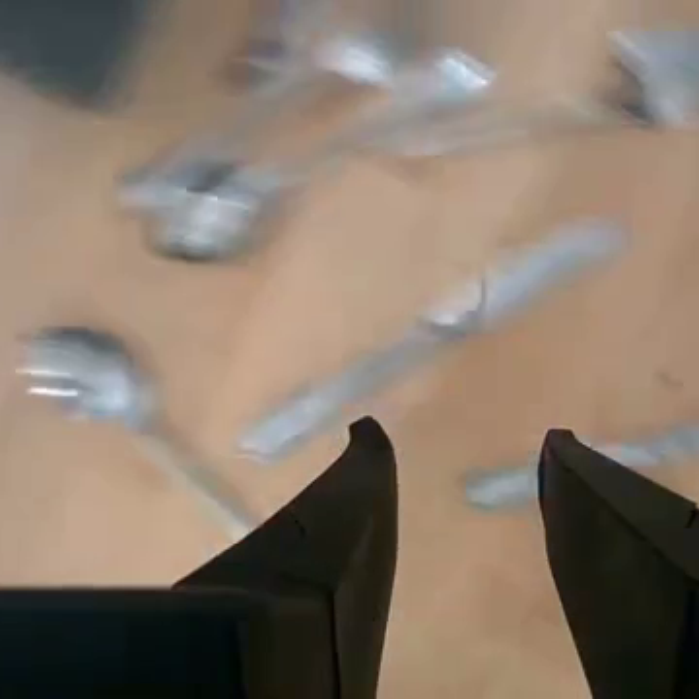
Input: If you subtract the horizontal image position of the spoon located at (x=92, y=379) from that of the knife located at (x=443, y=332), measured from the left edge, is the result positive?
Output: yes
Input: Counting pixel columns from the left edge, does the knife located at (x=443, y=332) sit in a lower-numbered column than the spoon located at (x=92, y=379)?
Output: no
